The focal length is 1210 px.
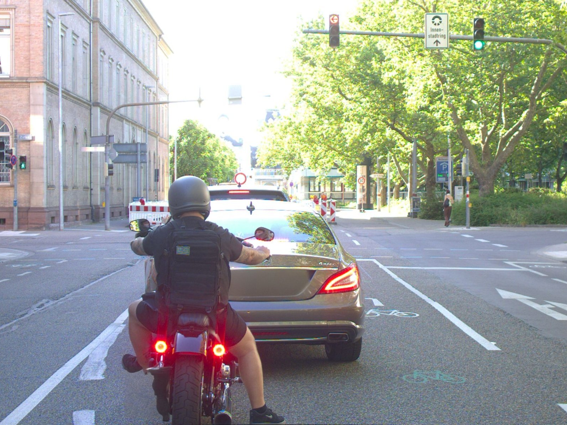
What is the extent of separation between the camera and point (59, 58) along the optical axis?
50591 millimetres

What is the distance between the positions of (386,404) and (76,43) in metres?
46.9

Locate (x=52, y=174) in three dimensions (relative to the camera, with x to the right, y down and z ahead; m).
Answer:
(-9.19, -1.50, 48.34)

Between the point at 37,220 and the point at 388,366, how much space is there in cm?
3919

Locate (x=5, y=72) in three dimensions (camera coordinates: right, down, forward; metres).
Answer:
(-11.16, -5.56, 48.64)

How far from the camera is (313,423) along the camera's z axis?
8062 millimetres

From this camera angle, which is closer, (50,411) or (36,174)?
(50,411)

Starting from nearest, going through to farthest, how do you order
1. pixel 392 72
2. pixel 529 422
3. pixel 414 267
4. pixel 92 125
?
pixel 529 422 → pixel 414 267 → pixel 92 125 → pixel 392 72

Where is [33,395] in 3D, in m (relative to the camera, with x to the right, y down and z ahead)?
(-1.89, 1.37, 9.17)

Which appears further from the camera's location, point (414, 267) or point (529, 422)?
point (414, 267)

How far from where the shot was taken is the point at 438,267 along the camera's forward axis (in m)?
24.9

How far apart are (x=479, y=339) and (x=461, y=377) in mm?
2654

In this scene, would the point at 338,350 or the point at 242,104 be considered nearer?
the point at 338,350

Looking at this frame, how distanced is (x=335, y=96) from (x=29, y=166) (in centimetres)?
3210

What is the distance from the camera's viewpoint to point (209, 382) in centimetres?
697

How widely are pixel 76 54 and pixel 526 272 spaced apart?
33.9 meters

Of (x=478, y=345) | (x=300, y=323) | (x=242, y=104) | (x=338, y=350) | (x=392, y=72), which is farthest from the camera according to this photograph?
(x=392, y=72)

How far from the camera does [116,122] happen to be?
209 ft

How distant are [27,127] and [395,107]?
3450cm

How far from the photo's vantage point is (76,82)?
5378 centimetres

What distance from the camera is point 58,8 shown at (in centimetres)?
4932

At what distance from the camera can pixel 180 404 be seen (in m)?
6.81

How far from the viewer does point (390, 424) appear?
8.09m
